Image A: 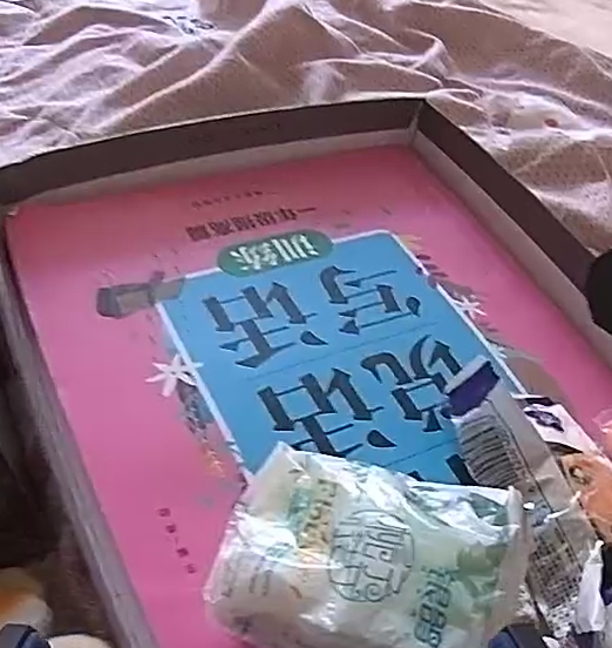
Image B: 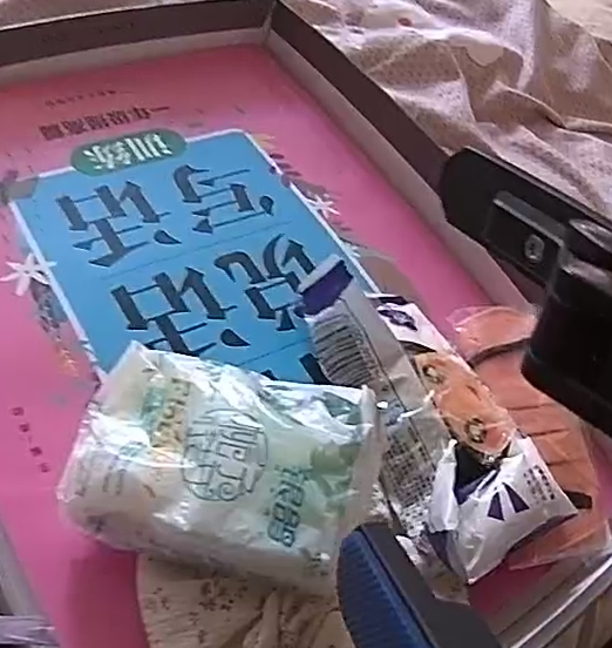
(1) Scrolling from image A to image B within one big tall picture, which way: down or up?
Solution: Down.
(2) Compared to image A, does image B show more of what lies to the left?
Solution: No.
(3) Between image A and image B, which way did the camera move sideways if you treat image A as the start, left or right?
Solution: Right.
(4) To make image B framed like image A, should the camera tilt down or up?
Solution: Up.
